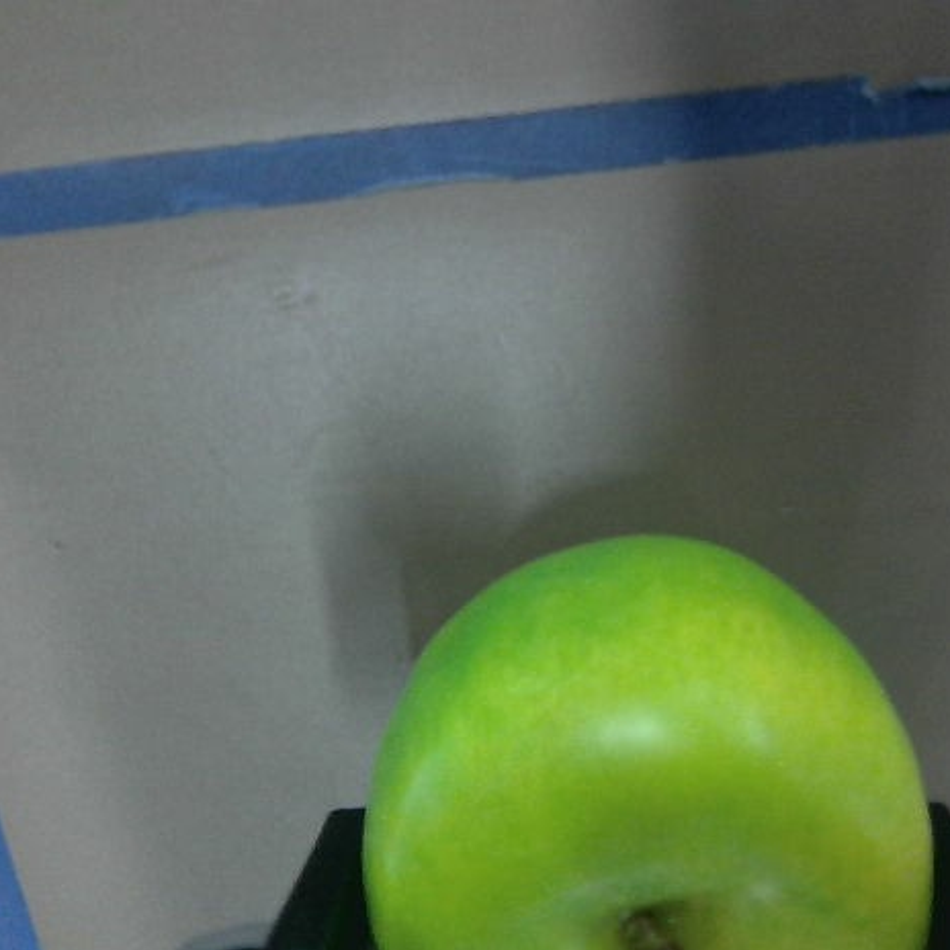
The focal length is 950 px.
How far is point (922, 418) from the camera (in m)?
0.16
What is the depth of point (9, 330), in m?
0.16
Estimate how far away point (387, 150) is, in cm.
15.1
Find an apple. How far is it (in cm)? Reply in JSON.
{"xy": [645, 776], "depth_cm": 11.2}
